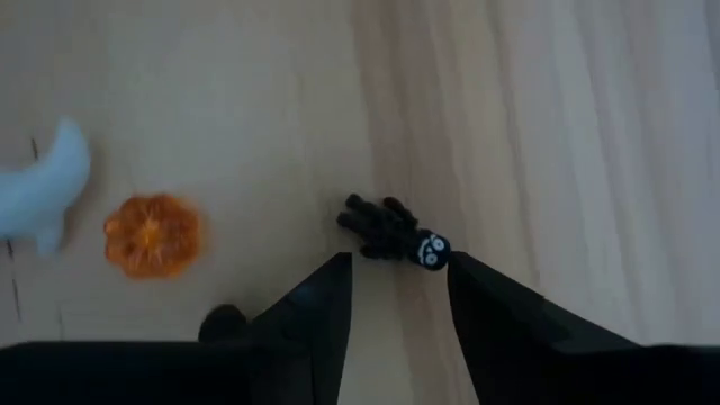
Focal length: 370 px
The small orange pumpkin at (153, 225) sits 6.8 cm from the gripper's fingertips.
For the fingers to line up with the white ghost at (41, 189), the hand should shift 9.4 cm left.
